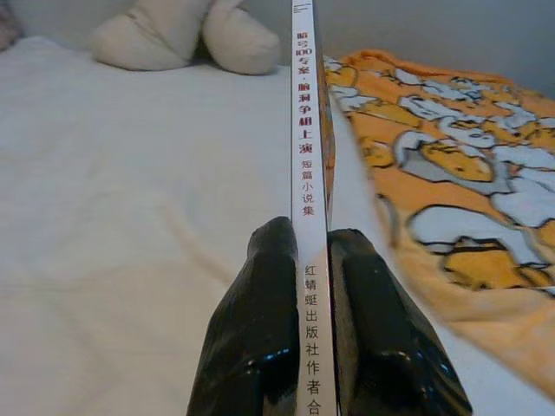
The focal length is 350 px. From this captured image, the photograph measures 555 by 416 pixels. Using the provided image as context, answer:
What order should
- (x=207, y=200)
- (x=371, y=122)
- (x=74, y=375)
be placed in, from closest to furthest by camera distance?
(x=74, y=375), (x=207, y=200), (x=371, y=122)

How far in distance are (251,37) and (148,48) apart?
0.807 feet

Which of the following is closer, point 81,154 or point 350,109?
point 81,154

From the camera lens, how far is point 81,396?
0.23 meters

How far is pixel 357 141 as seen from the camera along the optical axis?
0.60 meters

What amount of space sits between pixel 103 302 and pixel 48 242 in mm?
101

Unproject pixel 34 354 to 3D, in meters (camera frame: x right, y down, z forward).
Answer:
(-0.172, 0.100, 0.243)

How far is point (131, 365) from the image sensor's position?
0.805 ft

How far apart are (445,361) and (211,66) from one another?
3.168 feet

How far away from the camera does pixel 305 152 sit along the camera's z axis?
0.11 metres

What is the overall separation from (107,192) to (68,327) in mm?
187

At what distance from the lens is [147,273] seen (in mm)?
315

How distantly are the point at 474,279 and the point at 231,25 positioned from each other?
796 mm

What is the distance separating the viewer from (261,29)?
0.88m

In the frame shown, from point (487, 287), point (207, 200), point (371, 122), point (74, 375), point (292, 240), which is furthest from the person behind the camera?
point (371, 122)

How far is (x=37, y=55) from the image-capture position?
844 millimetres

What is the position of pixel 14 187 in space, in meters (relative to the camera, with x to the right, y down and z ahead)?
(-0.304, -0.026, 0.398)

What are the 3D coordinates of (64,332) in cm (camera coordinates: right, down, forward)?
(-16.1, 9.0, 25.9)

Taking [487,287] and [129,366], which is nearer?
[129,366]

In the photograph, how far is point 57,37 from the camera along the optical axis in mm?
951

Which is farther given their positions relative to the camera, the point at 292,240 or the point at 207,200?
the point at 207,200

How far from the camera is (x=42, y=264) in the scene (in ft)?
1.01

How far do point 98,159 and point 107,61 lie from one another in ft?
1.60
